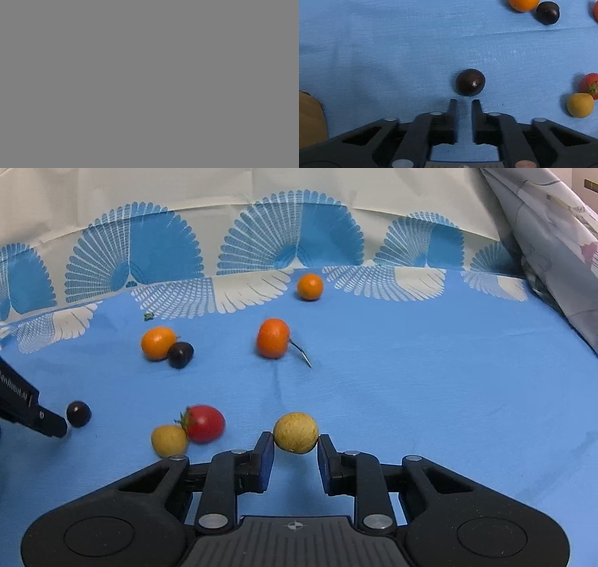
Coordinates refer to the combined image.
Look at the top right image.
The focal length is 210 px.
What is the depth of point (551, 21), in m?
0.22
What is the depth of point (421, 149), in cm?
6.9
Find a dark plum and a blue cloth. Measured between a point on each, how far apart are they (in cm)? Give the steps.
Dark plum: pixel (470, 82), depth ≈ 17.4 cm
Blue cloth: pixel (387, 34), depth ≈ 19.8 cm
Gap across the image ≈ 9.3 cm
Depth gap = 19.8 - 17.4 = 2.4 cm
Straight-line distance = √(gap across the image² + depth gap²) = √(9.3² + 2.4²) = 9.6 cm
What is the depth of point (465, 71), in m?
0.18
